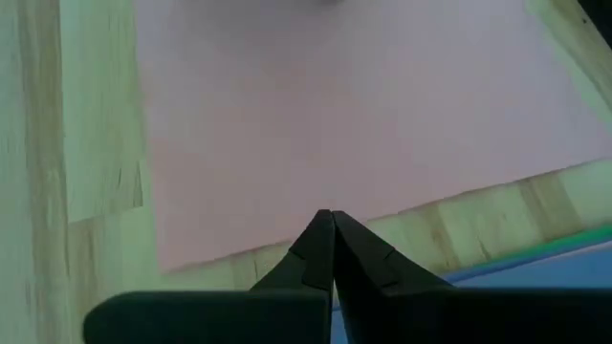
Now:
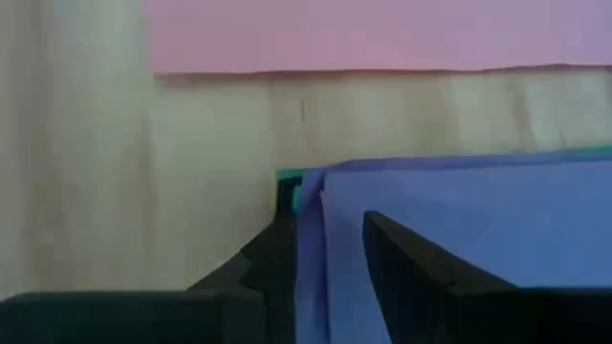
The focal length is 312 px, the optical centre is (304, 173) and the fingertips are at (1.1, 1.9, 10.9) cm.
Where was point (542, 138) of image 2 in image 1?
[463, 254]
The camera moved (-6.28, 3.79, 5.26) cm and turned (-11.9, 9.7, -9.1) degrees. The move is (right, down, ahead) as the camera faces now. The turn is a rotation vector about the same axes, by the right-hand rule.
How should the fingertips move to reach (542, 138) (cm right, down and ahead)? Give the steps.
In image 1: (463, 254)
Lens distortion: small
With the camera's turn undone = (463, 254) rotated by (11.9, -9.7, 9.1) degrees = (389, 202)
Parallax in x = 389 − 542 = -153 px
Pixels from centre = 389 − 304 = 85 px
Depth = (focal length × move right − pixels from centre × move ahead) ÷ parallax = (312 × (-6.28) − 85 × 5.26) ÷ (-153) = (-1959.36 − 447.1) ÷ (-153) = -2406.46 ÷ (-153) = 15.7 cm
Right of the camera = (x − centre x) × depth ÷ focal length = (542 − 304) × 15.7 ÷ 312 = 12.0 cm
Down from the camera = (y − centre y) × depth ÷ focal length = (138 − 173) × 15.7 ÷ 312 = -1.8 cm
From the fingertips = (right, down, depth) − fingertips = (12.0, -1.8, 15.7) − (1.1, 1.9, 10.9) = (10.9, -3.7, 4.8) cm
Between the fingers? no
